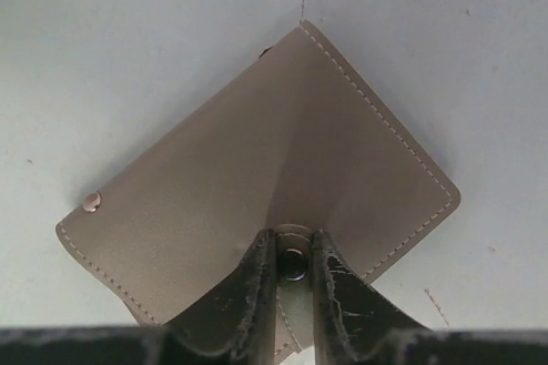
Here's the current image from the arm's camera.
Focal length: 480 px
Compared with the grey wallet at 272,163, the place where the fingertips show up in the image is lower.
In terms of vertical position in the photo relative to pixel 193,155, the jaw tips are further down.
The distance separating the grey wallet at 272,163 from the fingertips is 2.7 cm.
